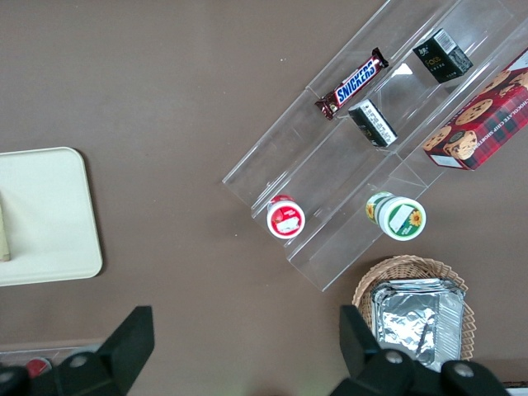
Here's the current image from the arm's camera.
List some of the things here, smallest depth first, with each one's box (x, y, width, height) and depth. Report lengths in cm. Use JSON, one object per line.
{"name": "white plastic jar", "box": [365, 191, 62, 50], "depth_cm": 38.7}
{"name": "white plastic jar", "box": [266, 195, 39, 44], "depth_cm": 43.5}
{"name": "chocolate bar", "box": [348, 100, 50, 47], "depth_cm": 43.6}
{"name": "chocolate bar", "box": [315, 48, 74, 72], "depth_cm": 49.7}
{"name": "silver foil package", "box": [372, 278, 92, 93], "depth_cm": 61.6}
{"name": "clear plastic tray", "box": [224, 0, 304, 290], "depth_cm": 62.1}
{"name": "wicker basket", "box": [352, 256, 124, 104], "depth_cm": 63.6}

